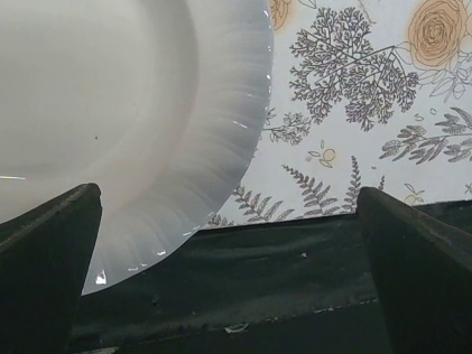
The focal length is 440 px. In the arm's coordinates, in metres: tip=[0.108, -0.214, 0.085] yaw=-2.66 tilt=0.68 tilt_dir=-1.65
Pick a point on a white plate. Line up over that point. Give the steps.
White plate: pixel (77, 34)
Where the gripper would land: (194, 162)
Error right in the image ≈ -0.039 m
Error up in the image ≈ 0.051 m
Image right, in the arm's axes = (cos(yaw), sin(yaw)) = (cos(-2.66), sin(-2.66)) = (-0.886, -0.463)
Image up, in the arm's axes = (-sin(yaw), cos(yaw)) = (0.463, -0.886)
Move = error right * image right + error up * image up = -0.039 * (-0.886, -0.463) + 0.051 * (0.463, -0.886) = (0.058, -0.027) m
Goal = tip + move = (0.108, -0.214) + (0.058, -0.027) = (0.166, -0.241) m
Distance to move = sqrt(0.058^2 + (-0.027)^2) = 0.064 m
Lined up before the move (within 0.02 m)? 0.064 >= 0.02, so no
